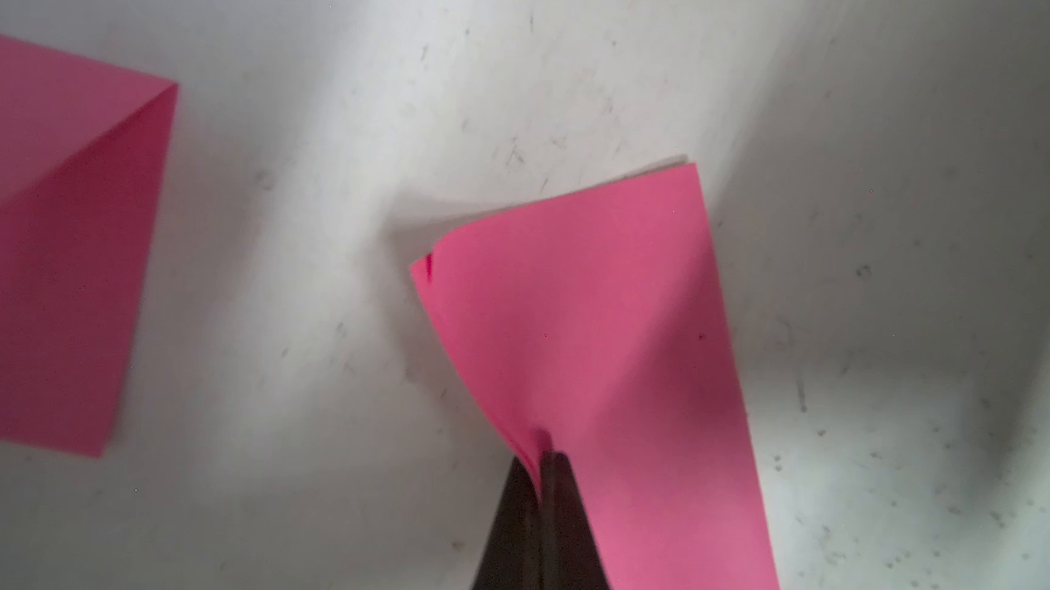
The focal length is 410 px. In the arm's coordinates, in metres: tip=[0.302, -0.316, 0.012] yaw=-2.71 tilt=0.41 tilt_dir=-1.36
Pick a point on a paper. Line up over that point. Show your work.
Paper: at (70, 118)
Going straight down, the gripper lands at: (546, 469)
Offset right in the image ≈ -0.089 m
Offset up in the image ≈ 0.073 m
Image right, in the arm's axes = (cos(yaw), sin(yaw)) = (cos(-2.71), sin(-2.71)) = (-0.908, -0.418)
Image up, in the arm's axes = (-sin(yaw), cos(yaw)) = (0.418, -0.908)
Move = offset right × image right + offset up × image up = -0.089 × (-0.908, -0.418) + 0.073 × (0.418, -0.908) = (0.111, -0.029) m
Target = tip + move = (0.302, -0.316) + (0.111, -0.029) = (0.413, -0.345) m
Distance to move = √(0.111² + (-0.029)²) = 0.115 m
Lined up already (within 0.02 m)? 0.115 ≥ 0.02, so no
